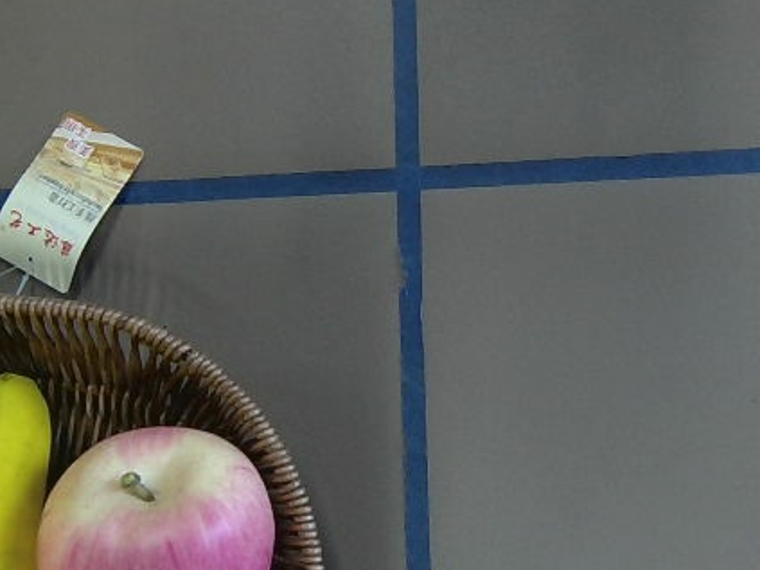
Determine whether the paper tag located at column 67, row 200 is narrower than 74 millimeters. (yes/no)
Yes
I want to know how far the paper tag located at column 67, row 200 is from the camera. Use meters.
0.363
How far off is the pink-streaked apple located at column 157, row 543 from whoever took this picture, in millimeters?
272
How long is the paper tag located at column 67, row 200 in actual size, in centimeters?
7.1
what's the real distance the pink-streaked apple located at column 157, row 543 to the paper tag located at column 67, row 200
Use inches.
6.5
